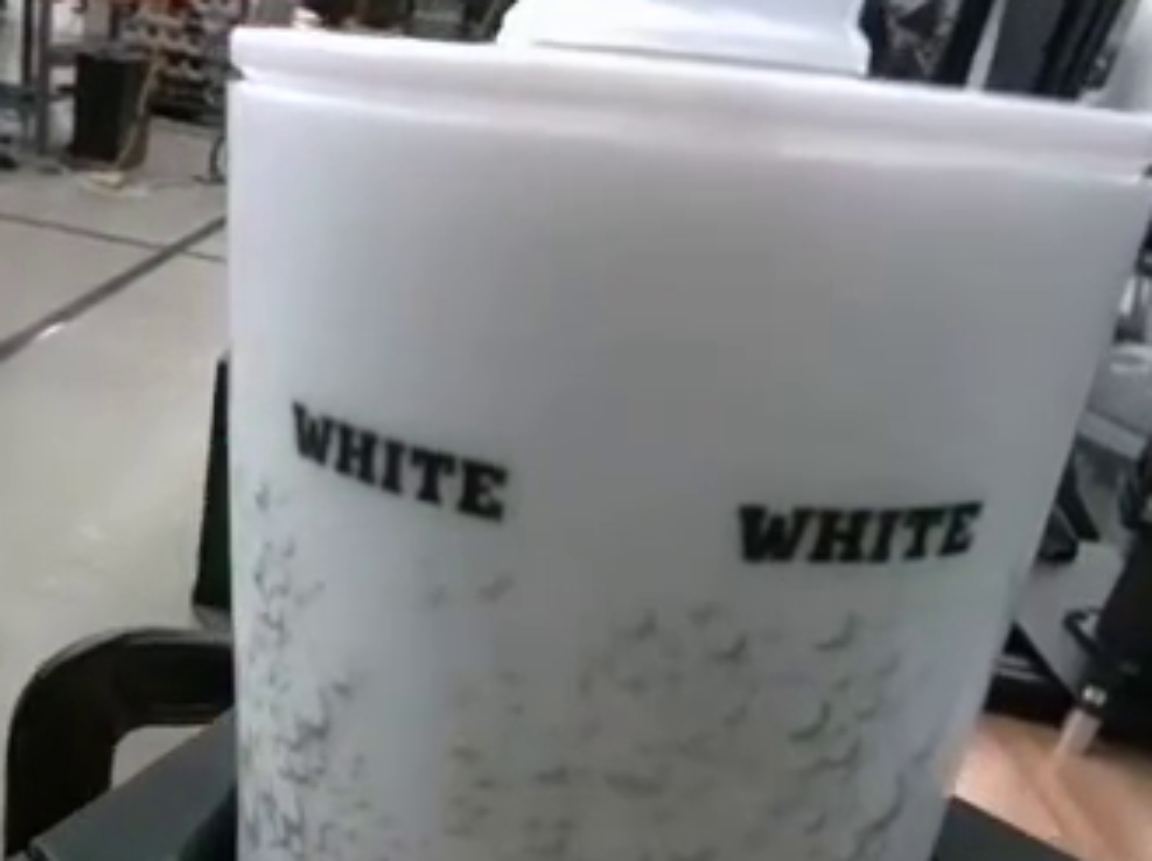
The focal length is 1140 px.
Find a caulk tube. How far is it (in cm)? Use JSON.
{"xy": [684, 288], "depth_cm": 5.0}
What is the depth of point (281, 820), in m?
0.07
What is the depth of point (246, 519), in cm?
6.9
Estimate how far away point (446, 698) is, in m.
0.06
